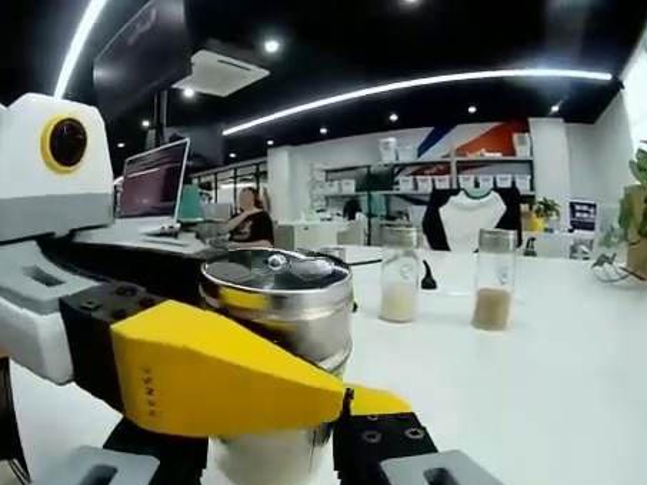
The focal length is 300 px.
What distance is the spot at <402, 184> from the camera at? Roughly is fine. Answer: I'd estimate 17 feet.
Which is at a greater distance from the camera, the spot at <257, 474> or the spot at <259, 241>? Answer: That's the spot at <259, 241>.
The spot at <319, 434> and the spot at <249, 223>: how much farther off is the second one? Roughly is fine. Answer: 8 feet, approximately.
Which of the spot at <330, 170> and the spot at <384, 445> is at the front, depth-wise? Answer: The spot at <384, 445>, by the look of it.
